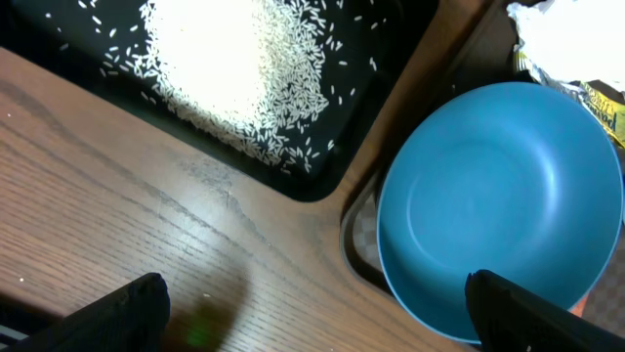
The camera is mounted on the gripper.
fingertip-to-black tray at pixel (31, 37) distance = 10.6 inches
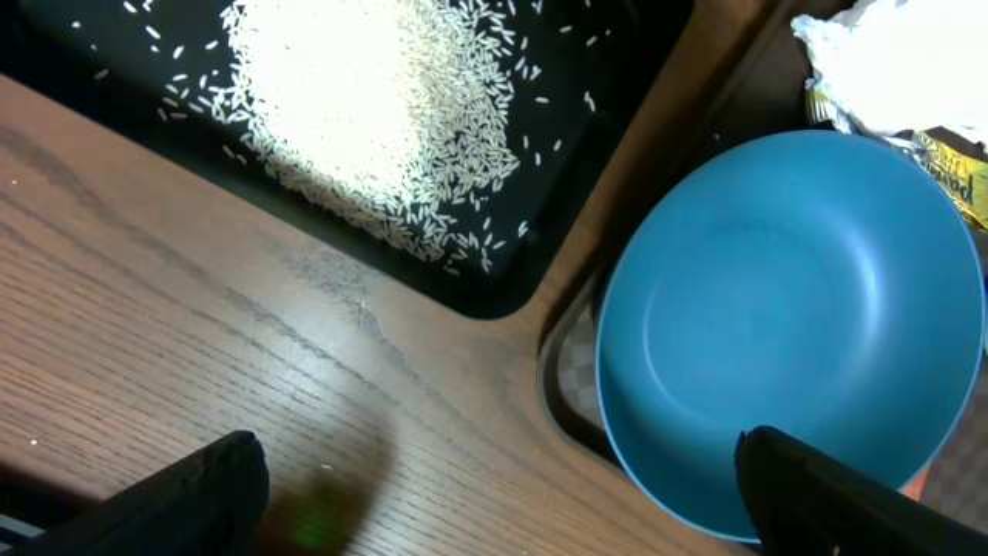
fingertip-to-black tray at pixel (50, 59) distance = 10.6 inches
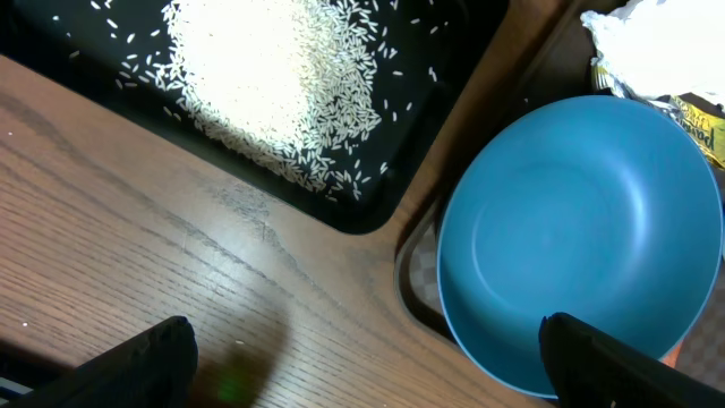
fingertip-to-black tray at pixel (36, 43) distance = 10.6 inches
